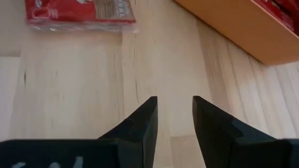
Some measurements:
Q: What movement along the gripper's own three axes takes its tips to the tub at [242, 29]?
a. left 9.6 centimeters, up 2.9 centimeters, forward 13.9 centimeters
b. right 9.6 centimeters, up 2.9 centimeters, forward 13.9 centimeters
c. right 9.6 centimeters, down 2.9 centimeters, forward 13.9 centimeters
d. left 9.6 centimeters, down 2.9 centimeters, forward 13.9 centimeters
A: b. right 9.6 centimeters, up 2.9 centimeters, forward 13.9 centimeters
